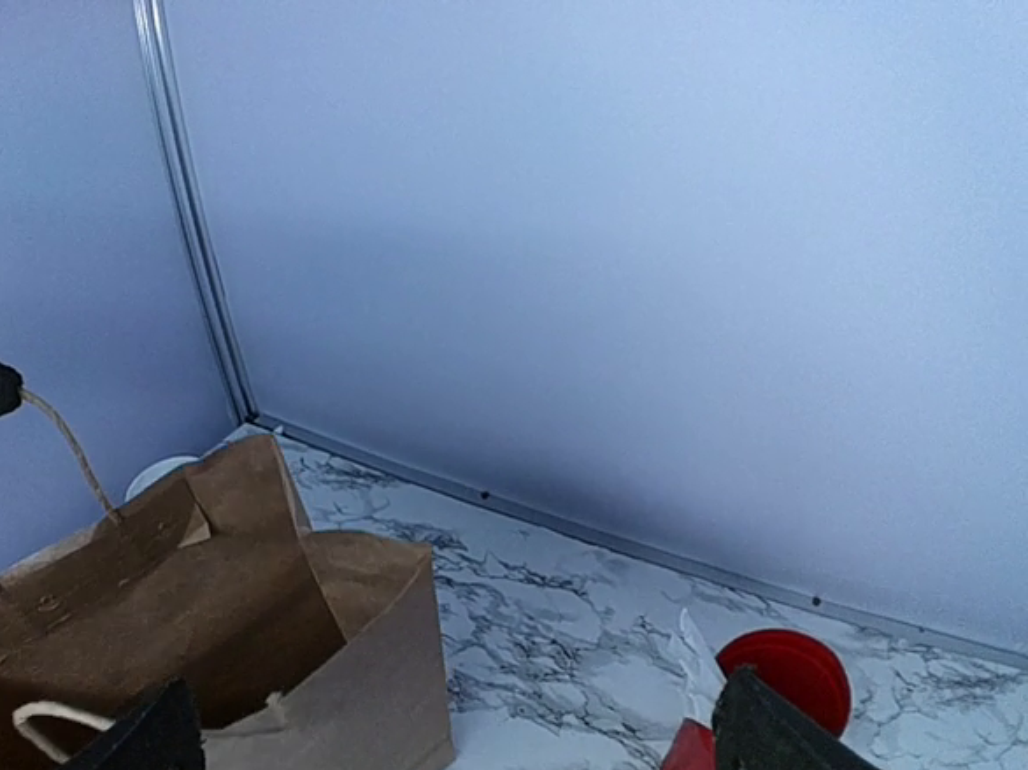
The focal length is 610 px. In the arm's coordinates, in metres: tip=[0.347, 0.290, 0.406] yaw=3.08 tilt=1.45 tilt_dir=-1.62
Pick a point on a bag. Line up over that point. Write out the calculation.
Bag: pixel (93, 644)
Spot straight below the gripper: below the image
Error right in the image ~ -0.209 m
Error up in the image ~ 0.113 m
Image right, in the arm's axes = (cos(yaw), sin(yaw)) = (cos(3.08), sin(3.08)) = (-0.998, 0.062)
Image up, in the arm's axes = (-sin(yaw), cos(yaw)) = (-0.062, -0.998)
Move = error right * image right + error up * image up = -0.209 * (-0.998, 0.062) + 0.113 * (-0.062, -0.998) = (0.202, -0.126) m
Target = tip + move = (0.347, 0.290) + (0.202, -0.126) = (0.549, 0.164) m
Length of the move = sqrt(0.202**2 + (-0.126)**2) = 0.238 m
Lined up to begin with (within 0.02 m)? 0.238 >= 0.02, so no
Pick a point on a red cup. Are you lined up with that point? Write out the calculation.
Red cup: pixel (795, 665)
Spot straight below the gripper: below the image
Error right in the image ~ 0.217 m
Error up in the image ~ 0.150 m
Image right, in the arm's axes = (cos(yaw), sin(yaw)) = (cos(3.08), sin(3.08)) = (-0.998, 0.062)
Image up, in the arm's axes = (-sin(yaw), cos(yaw)) = (-0.062, -0.998)
Move = error right * image right + error up * image up = 0.217 * (-0.998, 0.062) + 0.150 * (-0.062, -0.998) = (-0.226, -0.136) m
Target = tip + move = (0.347, 0.290) + (-0.226, -0.136) = (0.121, 0.154) m
Length of the move = sqrt((-0.226)**2 + (-0.136)**2) = 0.264 m
Lined up (within 0.02 m)? 0.264 >= 0.02, so no
